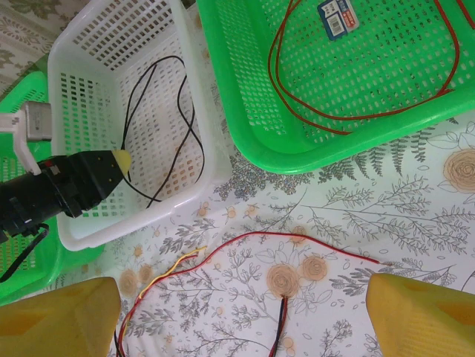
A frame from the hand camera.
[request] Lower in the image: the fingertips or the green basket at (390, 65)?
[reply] The fingertips.
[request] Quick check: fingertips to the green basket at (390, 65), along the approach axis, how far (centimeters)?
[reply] 25.5 centimetres.
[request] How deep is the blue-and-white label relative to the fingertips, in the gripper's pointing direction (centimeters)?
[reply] 31.7 centimetres.
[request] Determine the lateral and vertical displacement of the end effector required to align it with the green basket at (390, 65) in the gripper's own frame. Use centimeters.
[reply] Right 16.0 centimetres; up 5.2 centimetres.
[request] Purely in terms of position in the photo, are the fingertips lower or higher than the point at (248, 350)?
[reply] Higher.
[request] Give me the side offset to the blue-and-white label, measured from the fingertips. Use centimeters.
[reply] Right 11.6 centimetres.
